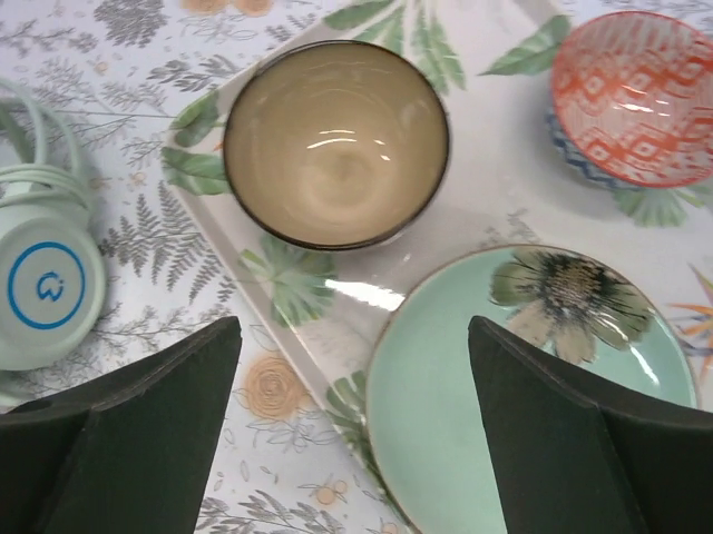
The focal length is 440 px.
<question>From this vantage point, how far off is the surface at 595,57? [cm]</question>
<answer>roughly 29.1 cm</answer>
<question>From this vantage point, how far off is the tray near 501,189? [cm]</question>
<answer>roughly 30.9 cm</answer>
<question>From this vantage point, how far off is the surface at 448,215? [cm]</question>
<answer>roughly 30.7 cm</answer>
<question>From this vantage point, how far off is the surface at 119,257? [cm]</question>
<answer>roughly 31.4 cm</answer>
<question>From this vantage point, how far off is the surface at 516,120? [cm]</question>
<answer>roughly 31.8 cm</answer>
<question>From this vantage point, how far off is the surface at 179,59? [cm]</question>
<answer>roughly 34.0 cm</answer>
